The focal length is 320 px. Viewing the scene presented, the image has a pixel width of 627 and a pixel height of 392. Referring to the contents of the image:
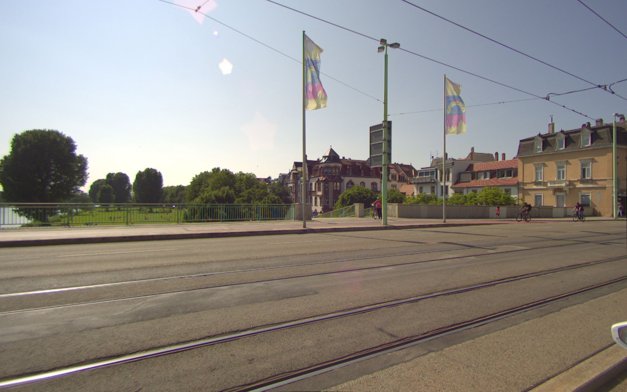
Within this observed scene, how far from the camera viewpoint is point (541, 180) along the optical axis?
1754 inches

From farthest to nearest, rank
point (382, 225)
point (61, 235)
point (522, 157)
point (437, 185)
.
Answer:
point (437, 185)
point (522, 157)
point (382, 225)
point (61, 235)

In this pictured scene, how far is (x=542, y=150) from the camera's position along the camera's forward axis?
44.1 meters

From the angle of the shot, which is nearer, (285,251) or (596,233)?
(285,251)

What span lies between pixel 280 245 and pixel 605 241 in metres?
11.5

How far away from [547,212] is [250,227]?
3497 cm

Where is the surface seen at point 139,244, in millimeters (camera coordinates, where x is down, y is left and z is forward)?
(1432, 5741, 10441)

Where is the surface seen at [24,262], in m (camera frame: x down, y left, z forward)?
(1.39, 6.57, 7.27)

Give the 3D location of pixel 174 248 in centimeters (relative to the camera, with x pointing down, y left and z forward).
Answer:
(144, 419, 956)

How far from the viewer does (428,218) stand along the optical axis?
23.2 metres

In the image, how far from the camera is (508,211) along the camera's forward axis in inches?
1280

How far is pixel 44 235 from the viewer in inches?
439

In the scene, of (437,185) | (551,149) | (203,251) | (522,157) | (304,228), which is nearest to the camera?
(203,251)

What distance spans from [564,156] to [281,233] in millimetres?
44270

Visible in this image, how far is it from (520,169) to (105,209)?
51.5m

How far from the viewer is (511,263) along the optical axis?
7.25 metres

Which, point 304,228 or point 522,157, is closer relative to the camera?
point 304,228

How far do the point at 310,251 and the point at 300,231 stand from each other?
707 cm

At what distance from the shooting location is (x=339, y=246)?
33.9 feet

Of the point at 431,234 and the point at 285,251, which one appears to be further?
the point at 431,234

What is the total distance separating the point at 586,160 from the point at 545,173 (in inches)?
197

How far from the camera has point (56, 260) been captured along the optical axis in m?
7.44

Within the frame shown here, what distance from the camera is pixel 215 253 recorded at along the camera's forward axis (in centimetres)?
888
